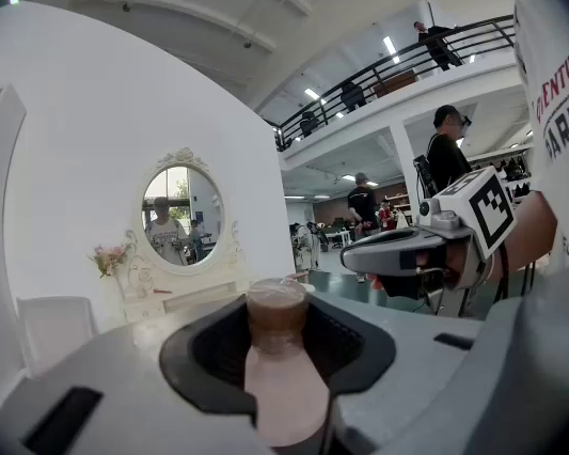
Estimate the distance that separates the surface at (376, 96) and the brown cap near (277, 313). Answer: ~12.9 ft.
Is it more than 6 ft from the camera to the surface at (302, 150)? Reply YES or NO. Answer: YES.
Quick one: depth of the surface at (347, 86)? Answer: ~8.9 ft.
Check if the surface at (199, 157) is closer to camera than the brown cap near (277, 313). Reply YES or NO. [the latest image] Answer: NO.
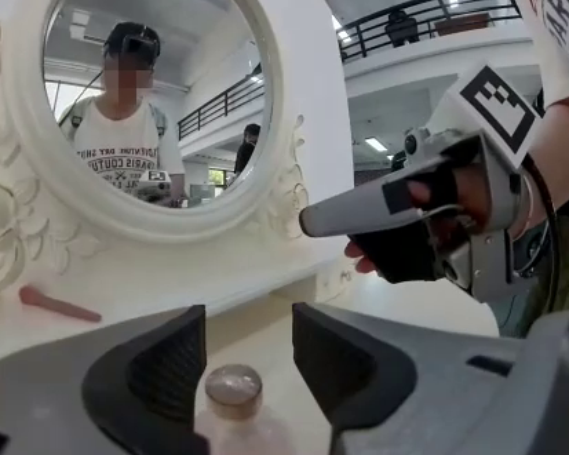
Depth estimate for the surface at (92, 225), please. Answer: ~0.6 ft.
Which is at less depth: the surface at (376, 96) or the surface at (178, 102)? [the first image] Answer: The surface at (178, 102).
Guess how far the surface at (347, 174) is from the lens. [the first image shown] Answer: ~16.5 ft.
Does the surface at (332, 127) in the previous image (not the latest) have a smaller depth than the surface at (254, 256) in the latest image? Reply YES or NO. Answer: NO.
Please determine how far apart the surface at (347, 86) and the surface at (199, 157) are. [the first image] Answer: ~12.3 ft.
